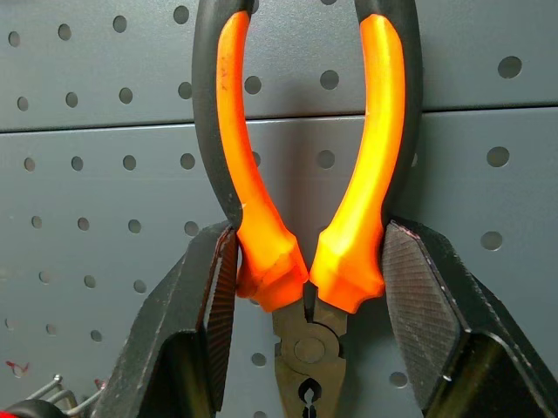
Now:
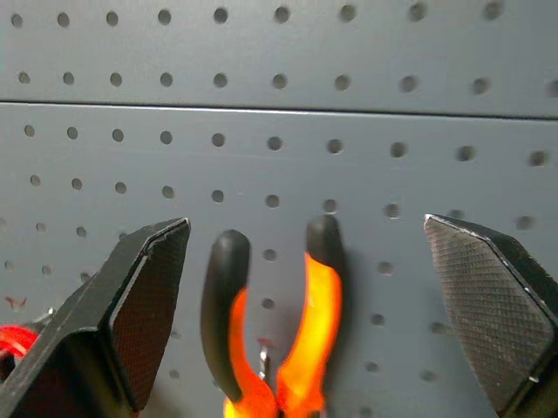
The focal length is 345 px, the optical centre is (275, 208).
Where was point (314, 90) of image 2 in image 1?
hidden
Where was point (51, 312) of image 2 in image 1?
[57, 378]
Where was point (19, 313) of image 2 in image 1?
[22, 379]
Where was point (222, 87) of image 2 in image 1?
[255, 93]
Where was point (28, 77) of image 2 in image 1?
[26, 101]
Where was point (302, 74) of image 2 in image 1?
[359, 67]
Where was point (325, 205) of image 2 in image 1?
hidden
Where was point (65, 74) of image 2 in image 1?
[68, 95]
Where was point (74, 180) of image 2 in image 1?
[80, 220]
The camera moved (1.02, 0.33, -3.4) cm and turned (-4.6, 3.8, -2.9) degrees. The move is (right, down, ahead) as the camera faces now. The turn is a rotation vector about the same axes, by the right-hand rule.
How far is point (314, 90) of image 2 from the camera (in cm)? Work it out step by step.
In image 1: hidden, so can't triangulate
Estimated depth ≈ 13.6 cm
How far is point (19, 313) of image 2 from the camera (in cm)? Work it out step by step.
In image 1: (22, 379)
Lens distortion: small
Corrected for the turn = (22, 379) rotated by (4.6, -3.8, 2.9) degrees = (-13, 340)
Disparity in x = -13 - 19 = -32 px
Pixels from centre = -13 - 275 = -288 px
Depth = (focal length · move right - pixels from centre · move ahead) / disparity = (345 · 1.02 - (-288) · (-3.4)) / (-32) = (351.9 - 979.2) / (-32) = -627.3 / (-32) = 19.6 cm
